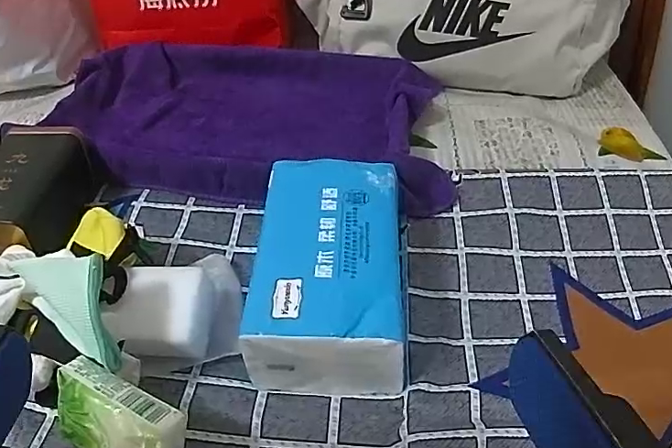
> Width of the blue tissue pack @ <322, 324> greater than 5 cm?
Yes.
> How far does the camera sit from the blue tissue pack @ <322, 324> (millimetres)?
285 mm.
